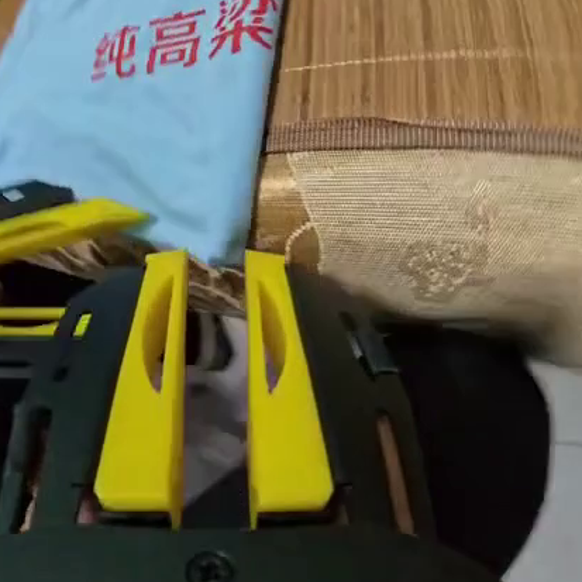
Question: How long would a straight line from the spot at pixel (x=188, y=102) to the spot at pixel (x=506, y=298) be? I need it in cm. Use a full sentence.
Answer: The direct distance between the spot at pixel (x=188, y=102) and the spot at pixel (x=506, y=298) works out to 25.1 cm.

Question: How far is the spot at pixel (x=188, y=57) from where the picture was taken? I need it in cm. Use a full sentence.
Answer: Measured from the camera, the spot at pixel (x=188, y=57) is 25.7 cm away.

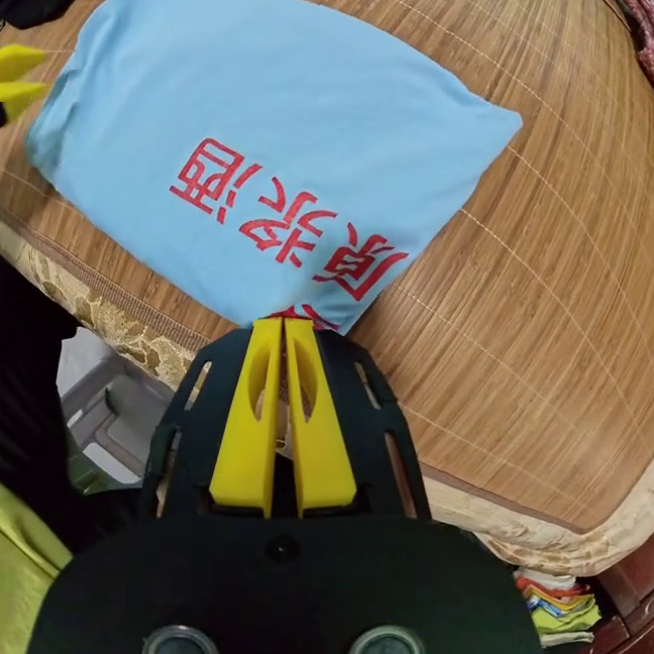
Question: How long would a straight line from the spot at pixel (x=106, y=397) to the spot at pixel (x=333, y=97) be? I need it in cm. Use a full sentence.
Answer: The direct distance between the spot at pixel (x=106, y=397) and the spot at pixel (x=333, y=97) works out to 150.1 cm.

Question: How far is the spot at pixel (x=476, y=355) from where the picture was taken? I need it in cm. Use a full sentence.
Answer: Measured from the camera, the spot at pixel (x=476, y=355) is 25.4 cm away.

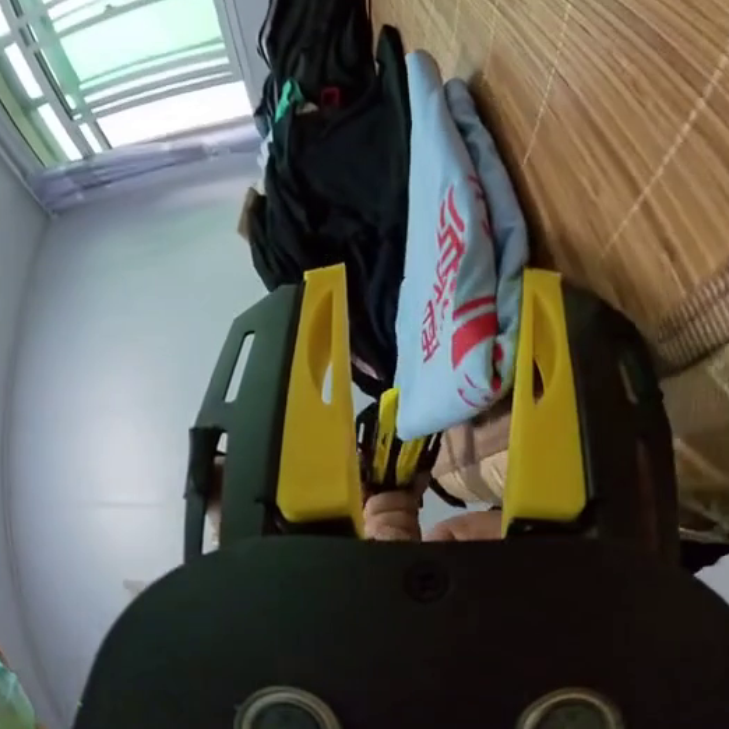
Question: How long would a straight line from the spot at pixel (x=200, y=168) to the spot at pixel (x=215, y=208) be? I need it in cm. Use a full sentence.
Answer: The direct distance between the spot at pixel (x=200, y=168) and the spot at pixel (x=215, y=208) works out to 57.4 cm.

Question: How far is the spot at pixel (x=328, y=222) from where the picture was taken? I need it in cm. Use a full sentence.
Answer: Measured from the camera, the spot at pixel (x=328, y=222) is 82.1 cm away.

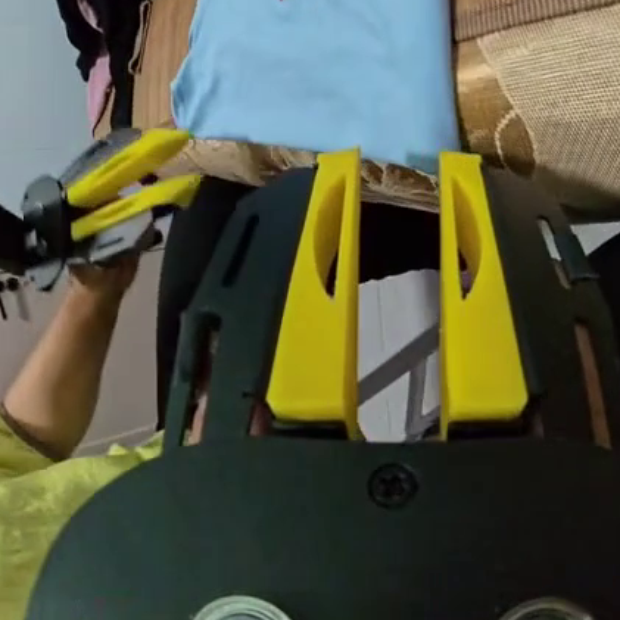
Question: How long would a straight line from the spot at pixel (x=404, y=33) to the spot at pixel (x=464, y=8) be? I need it in cm. Use a full sentence.
Answer: The direct distance between the spot at pixel (x=404, y=33) and the spot at pixel (x=464, y=8) works out to 4.2 cm.

Question: How far is the spot at pixel (x=532, y=33) from where the picture was taken? I need it in cm. Use a full sentence.
Answer: Measured from the camera, the spot at pixel (x=532, y=33) is 15.1 cm away.

